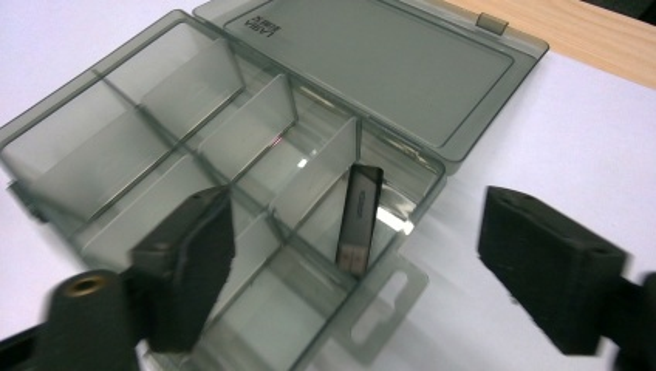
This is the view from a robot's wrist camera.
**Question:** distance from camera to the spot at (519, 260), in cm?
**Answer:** 7.8 centimeters.

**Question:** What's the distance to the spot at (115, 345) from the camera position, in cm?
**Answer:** 4.8 centimeters.

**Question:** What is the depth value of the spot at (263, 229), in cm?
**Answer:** 14.6 centimeters.

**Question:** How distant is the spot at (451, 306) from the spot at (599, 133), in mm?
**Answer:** 137 millimeters.

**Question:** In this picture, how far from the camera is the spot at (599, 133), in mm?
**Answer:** 194 millimeters.

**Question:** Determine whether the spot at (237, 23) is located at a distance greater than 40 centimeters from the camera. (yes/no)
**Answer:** No.

